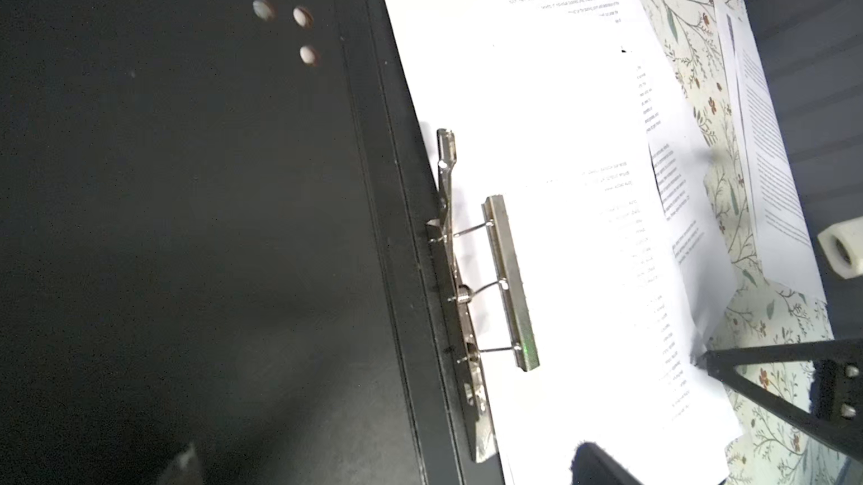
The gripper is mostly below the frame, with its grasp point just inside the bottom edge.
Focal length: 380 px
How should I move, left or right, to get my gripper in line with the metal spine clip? Right
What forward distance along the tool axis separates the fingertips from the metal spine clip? Around 2.8 inches
